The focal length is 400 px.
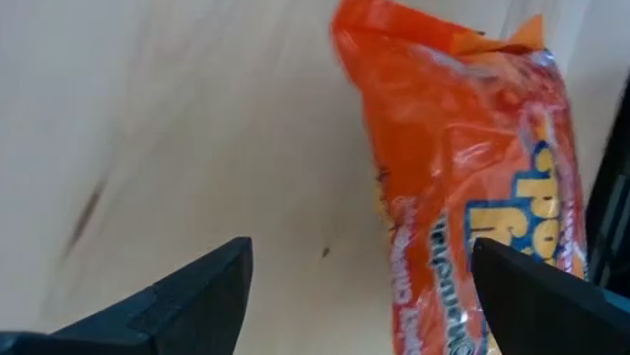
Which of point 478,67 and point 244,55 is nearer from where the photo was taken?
point 478,67

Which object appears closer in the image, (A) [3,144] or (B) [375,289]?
(A) [3,144]

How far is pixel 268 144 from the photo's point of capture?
0.153 m

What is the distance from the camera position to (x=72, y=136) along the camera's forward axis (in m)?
0.131

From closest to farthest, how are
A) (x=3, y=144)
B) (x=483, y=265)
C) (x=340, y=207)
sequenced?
(x=483, y=265) < (x=3, y=144) < (x=340, y=207)

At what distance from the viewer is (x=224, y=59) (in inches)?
5.70

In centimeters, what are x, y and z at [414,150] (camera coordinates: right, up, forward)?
(2.7, 0.7, 10.5)

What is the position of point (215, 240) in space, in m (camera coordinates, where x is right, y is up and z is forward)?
(-0.038, -0.024, 0.150)

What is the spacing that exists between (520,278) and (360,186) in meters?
0.091

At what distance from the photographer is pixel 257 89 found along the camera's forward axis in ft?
0.491

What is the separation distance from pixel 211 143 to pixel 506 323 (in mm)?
110

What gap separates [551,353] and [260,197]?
10.8 cm

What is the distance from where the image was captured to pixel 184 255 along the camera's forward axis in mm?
147

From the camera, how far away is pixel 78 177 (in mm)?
133

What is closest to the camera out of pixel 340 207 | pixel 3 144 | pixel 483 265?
pixel 483 265

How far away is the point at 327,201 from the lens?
163 millimetres

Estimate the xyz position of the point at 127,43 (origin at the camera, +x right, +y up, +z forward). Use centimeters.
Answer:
(-6.3, 4.5, 13.4)

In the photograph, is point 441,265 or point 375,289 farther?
point 375,289

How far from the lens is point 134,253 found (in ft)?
0.463

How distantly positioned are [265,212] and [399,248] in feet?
0.206

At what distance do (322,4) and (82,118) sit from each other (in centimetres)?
9.6

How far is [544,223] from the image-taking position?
126 mm

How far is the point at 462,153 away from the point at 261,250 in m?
0.086
